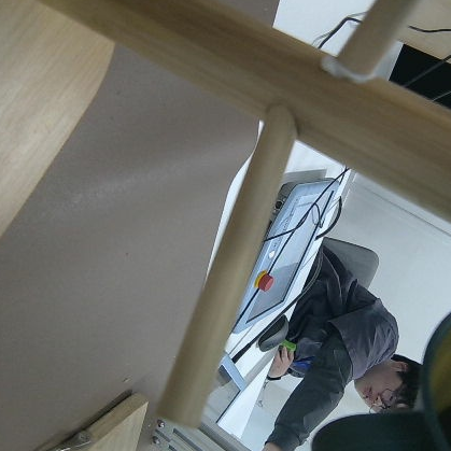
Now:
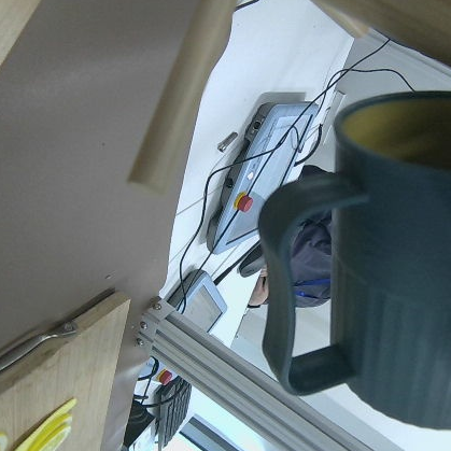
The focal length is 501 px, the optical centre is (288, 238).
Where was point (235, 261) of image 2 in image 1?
[254, 336]
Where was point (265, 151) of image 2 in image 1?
[286, 230]
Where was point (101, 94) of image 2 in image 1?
[128, 208]
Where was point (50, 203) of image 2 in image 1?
[70, 319]
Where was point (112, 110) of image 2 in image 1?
[138, 222]
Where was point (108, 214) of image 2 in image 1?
[129, 320]
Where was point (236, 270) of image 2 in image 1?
[255, 345]
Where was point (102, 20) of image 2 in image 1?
[132, 141]
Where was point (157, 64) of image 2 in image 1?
[185, 173]
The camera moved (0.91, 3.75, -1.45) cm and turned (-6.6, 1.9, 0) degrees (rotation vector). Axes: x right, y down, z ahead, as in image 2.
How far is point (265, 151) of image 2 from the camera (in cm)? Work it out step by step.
Same point in image 1: (286, 230)
Lens distortion: small
With the camera's turn undone = (286, 230) rotated by (6.6, -1.9, 0) degrees = (269, 172)
Parallax in y = 172 - 151 = 21 px
Pixels from centre = 172 - 238 = -66 px
Depth = (focal length * move down - pixels from centre * move ahead) / parallax = (501 * 3.75 - (-66) * (-1.45)) / 21 = (1878.75 - 95.7) / 21 = 1783.05 / 21 = 84.9 cm
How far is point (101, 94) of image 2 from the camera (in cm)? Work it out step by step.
Same point in image 1: (128, 208)
Lens distortion: small
With the camera's turn undone = (128, 208) rotated by (6.6, -1.9, 0) degrees = (107, 149)
Parallax in y = 149 - 94 = 55 px
Pixels from centre = 149 - 238 = -89 px
Depth = (focal length * move down - pixels from centre * move ahead) / parallax = (501 * 3.75 - (-89) * (-1.45)) / 55 = (1878.75 - 129.05) / 55 = 1749.7 / 55 = 31.8 cm
